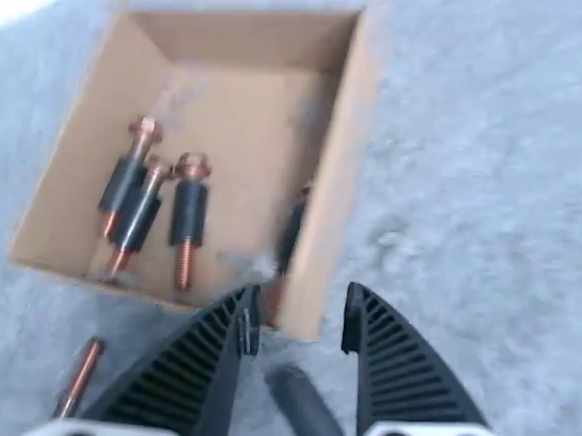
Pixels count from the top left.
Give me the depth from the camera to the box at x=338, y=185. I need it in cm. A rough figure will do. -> 20 cm.
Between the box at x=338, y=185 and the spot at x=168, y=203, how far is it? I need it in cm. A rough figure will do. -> 12 cm.
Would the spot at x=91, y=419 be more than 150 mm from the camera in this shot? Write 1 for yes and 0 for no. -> 0
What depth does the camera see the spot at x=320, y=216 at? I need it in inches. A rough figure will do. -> 7 in.
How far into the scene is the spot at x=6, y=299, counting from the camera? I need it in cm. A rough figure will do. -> 28 cm.
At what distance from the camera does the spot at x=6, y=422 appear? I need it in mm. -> 251 mm.
